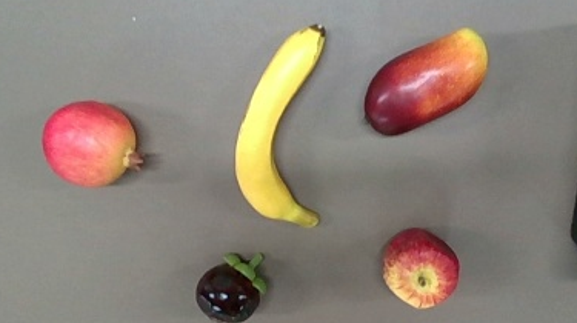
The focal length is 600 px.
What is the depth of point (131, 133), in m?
0.545
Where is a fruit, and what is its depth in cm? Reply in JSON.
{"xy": [436, 77], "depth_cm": 50.3}
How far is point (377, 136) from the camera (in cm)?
57.3
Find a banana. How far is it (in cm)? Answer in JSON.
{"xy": [294, 59], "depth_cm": 52.6}
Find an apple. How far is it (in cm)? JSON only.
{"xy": [422, 266], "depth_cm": 54.2}
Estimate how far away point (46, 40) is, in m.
0.550
